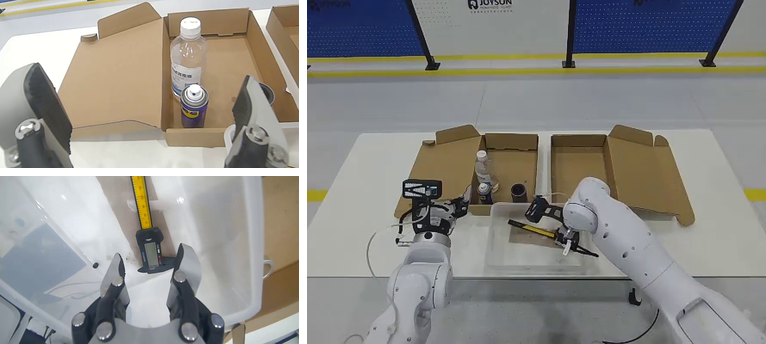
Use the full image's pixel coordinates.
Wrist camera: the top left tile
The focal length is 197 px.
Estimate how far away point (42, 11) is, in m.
2.50
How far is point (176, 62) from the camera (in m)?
0.33
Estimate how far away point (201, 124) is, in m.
0.34
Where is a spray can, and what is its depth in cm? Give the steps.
Pixel: (194, 103)
Endpoints: (180, 106), (207, 106)
Apparent size = 207 - 180 = 27 px
Physical size: about 4.1 cm
Distance from the camera = focal length * physical size / apparent size = 197 * 4.1 / 27 = 29.9 cm
